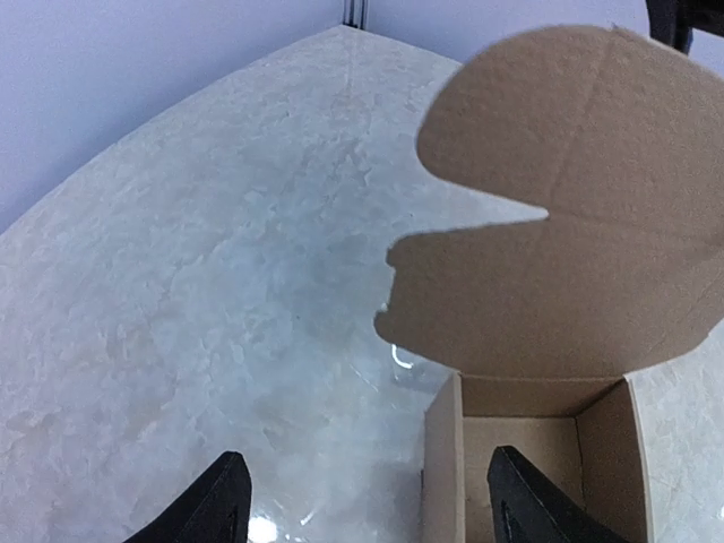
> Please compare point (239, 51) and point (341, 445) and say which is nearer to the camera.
point (341, 445)
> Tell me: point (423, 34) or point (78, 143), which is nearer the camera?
point (78, 143)
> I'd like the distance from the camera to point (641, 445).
16.4 centimetres
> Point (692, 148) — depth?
8.6 centimetres
